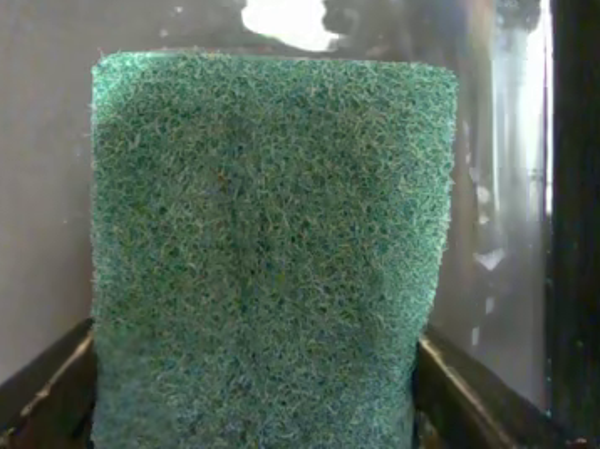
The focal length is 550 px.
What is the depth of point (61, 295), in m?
0.11
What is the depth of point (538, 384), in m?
0.11
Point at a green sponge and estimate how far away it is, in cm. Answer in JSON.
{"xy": [275, 158], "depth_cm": 8.1}
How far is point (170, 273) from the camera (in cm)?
8.2
